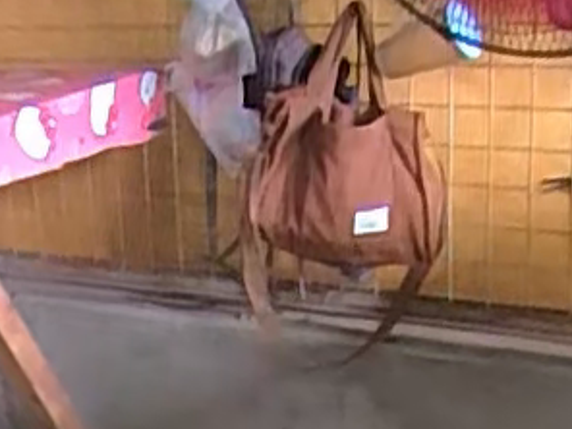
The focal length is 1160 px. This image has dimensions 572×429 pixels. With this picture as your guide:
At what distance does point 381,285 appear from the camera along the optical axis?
65.06 inches

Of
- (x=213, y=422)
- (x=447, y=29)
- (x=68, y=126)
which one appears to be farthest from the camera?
(x=213, y=422)

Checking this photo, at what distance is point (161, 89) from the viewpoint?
1.782m

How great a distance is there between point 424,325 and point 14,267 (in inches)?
27.64

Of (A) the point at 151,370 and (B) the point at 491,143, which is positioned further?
(A) the point at 151,370

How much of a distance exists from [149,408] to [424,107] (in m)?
0.642

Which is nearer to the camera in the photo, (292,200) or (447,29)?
(447,29)

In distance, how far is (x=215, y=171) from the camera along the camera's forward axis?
1.819 m

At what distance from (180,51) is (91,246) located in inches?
16.27

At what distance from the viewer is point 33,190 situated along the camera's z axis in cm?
195.7

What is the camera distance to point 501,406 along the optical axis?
162.3cm

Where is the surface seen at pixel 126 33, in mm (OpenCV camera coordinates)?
(-250, -284, 1811)

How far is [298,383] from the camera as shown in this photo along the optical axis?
169.3cm

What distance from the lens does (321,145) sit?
1515 mm

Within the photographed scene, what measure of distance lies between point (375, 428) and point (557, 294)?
0.318 metres

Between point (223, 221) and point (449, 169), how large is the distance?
0.397m

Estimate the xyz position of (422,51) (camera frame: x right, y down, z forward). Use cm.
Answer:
(18.1, -21.8, 157.5)

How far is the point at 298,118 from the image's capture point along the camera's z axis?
1.512 m

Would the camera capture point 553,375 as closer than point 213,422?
Yes

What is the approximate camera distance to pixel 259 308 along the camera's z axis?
5.921 feet

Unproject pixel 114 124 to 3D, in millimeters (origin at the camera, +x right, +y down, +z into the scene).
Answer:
(-241, -127, 1627)

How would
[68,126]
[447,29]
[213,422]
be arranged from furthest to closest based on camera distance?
[213,422] > [68,126] > [447,29]

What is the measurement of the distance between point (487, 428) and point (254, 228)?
424mm
